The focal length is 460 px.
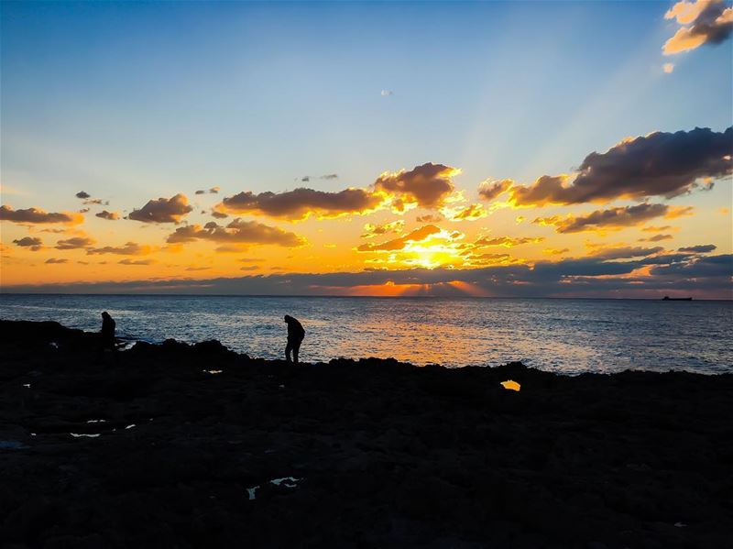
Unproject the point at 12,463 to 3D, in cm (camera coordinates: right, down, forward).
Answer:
(-684, 364, 895)

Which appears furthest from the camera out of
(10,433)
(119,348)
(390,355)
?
(390,355)

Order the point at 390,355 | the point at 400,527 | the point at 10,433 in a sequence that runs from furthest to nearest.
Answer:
the point at 390,355 → the point at 10,433 → the point at 400,527

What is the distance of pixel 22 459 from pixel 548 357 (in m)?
38.7

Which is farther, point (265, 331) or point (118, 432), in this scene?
point (265, 331)

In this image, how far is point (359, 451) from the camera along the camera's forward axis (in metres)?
10.5

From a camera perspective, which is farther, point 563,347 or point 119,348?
point 563,347

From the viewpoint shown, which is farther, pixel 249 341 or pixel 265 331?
pixel 265 331

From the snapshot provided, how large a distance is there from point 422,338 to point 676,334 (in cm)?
3880

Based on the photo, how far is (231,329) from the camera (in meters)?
61.1

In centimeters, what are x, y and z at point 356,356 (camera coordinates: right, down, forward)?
(-79, 666, 3781)

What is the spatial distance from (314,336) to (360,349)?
11.2m

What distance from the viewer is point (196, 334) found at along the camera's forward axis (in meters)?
53.7

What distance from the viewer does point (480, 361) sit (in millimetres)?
36938

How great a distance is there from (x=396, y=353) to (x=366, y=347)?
12.9 ft

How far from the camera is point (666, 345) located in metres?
52.1

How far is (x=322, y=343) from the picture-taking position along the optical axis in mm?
46188

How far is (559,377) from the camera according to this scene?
2209cm

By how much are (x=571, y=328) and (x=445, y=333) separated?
26.2 metres

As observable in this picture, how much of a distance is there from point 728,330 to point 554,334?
1386 inches

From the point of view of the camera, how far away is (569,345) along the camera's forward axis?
50562 millimetres

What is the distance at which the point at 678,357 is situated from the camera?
42.1 metres

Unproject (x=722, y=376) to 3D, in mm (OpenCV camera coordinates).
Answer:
(16930, 4837, 22031)
